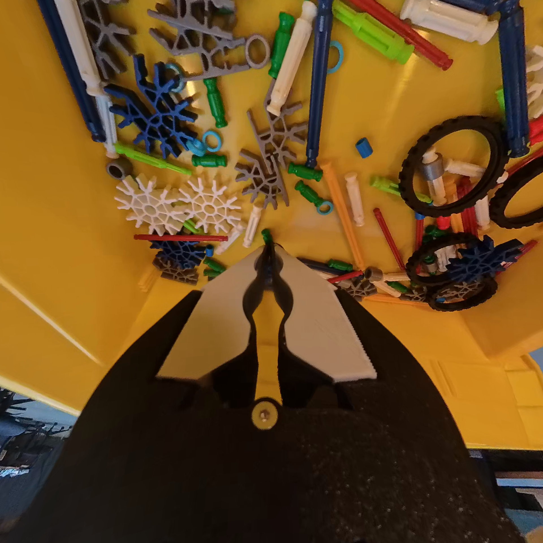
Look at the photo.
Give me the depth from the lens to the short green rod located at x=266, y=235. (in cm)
14.9 cm.
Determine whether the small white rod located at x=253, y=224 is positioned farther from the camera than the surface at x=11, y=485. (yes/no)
No.
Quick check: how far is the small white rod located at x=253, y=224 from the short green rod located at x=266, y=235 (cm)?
1.1 cm.
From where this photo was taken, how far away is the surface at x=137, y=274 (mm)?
162 mm.
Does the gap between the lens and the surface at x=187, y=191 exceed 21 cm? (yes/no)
No.
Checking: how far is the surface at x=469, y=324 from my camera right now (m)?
0.189 m.
